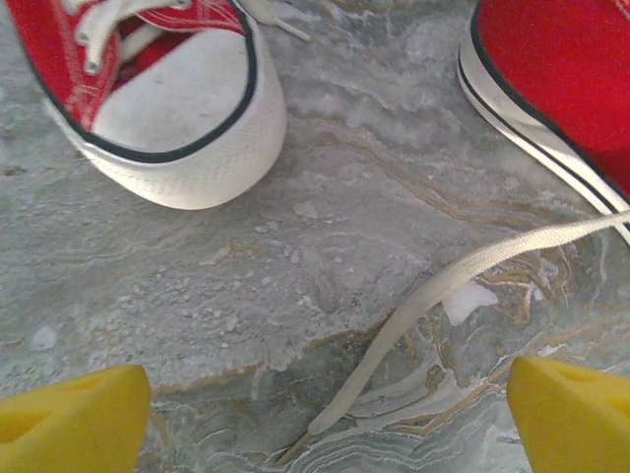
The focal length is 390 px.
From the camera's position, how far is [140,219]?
174mm

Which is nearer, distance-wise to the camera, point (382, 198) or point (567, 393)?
point (567, 393)

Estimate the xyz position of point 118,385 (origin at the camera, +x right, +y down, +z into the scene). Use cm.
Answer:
(-4.3, 3.2, 8.2)

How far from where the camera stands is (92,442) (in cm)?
7.3

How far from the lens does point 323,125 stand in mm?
178

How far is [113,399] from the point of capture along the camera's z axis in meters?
0.080

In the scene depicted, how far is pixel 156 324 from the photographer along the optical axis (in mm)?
164

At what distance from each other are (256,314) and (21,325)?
10.5 cm

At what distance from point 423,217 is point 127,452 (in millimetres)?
132

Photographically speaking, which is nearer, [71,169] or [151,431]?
[151,431]

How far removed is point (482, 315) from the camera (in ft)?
0.510

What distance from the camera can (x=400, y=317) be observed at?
0.157m

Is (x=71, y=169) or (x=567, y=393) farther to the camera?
(x=71, y=169)

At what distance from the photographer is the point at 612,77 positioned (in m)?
0.122

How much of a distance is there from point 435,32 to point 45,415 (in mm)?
203

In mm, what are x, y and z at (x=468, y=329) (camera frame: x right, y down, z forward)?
(60, 37, 155)

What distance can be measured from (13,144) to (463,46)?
0.216 metres
